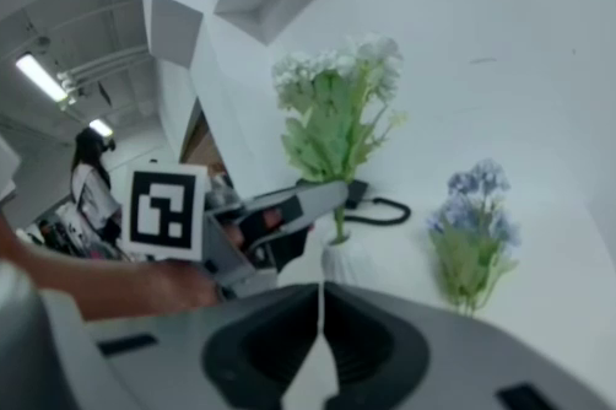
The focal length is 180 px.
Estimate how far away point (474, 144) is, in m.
0.299
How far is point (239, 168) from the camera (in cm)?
72.8
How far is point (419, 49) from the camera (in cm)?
28.6
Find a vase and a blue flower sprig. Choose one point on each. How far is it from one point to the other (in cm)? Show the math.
Vase: at (346, 263), depth ≈ 17.8 cm
Blue flower sprig: at (475, 235), depth ≈ 16.9 cm
Gap across the image ≈ 15.1 cm
Depth gap = 17.8 - 16.9 = 0.9 cm
Distance = √(gap across the image² + depth gap²) = √(15.1² + 0.9²) = 15.1 cm
